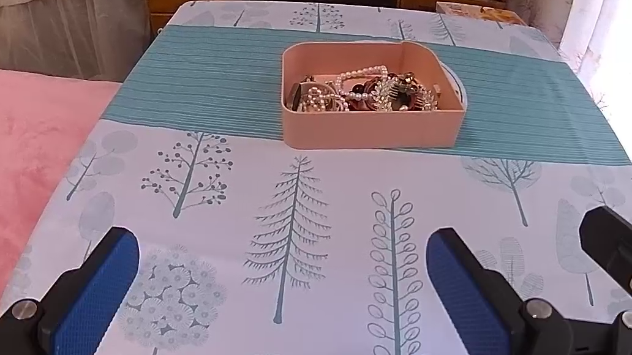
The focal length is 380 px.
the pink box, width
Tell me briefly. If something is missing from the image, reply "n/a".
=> Around 18.8 centimeters, I'd say.
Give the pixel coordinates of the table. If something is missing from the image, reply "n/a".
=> 355,347
